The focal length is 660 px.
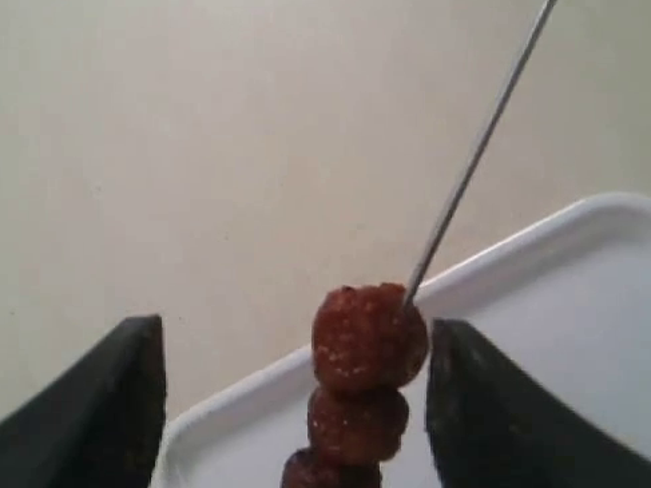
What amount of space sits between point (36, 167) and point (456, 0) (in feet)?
0.830

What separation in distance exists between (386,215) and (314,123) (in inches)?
2.39

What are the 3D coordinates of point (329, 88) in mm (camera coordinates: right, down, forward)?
(2, -78, 325)

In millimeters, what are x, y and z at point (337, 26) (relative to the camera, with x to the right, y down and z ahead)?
(6, -111, 327)

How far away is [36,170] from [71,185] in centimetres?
2.8

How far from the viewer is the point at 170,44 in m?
0.360

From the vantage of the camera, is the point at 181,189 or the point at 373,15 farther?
the point at 181,189

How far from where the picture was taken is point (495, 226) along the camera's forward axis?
29.0 cm

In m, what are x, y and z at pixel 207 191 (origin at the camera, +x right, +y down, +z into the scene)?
(-0.062, -0.027, 0.340)

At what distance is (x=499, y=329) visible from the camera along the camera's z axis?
0.931ft

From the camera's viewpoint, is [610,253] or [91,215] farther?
[91,215]

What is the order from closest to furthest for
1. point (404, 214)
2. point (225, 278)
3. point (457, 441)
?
point (457, 441)
point (404, 214)
point (225, 278)

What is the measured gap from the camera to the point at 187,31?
1.171ft

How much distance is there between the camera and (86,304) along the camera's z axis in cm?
35.6

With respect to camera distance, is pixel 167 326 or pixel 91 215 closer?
pixel 167 326

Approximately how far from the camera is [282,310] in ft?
1.044

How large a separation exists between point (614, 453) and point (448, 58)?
253mm

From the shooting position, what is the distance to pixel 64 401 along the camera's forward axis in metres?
0.086

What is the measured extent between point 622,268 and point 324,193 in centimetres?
13.2

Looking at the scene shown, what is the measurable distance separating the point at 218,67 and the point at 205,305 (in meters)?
0.127

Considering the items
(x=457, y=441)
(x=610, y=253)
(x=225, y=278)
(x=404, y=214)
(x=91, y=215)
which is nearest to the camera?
(x=457, y=441)

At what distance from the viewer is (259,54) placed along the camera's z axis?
0.340 metres

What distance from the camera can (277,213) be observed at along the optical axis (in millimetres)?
326
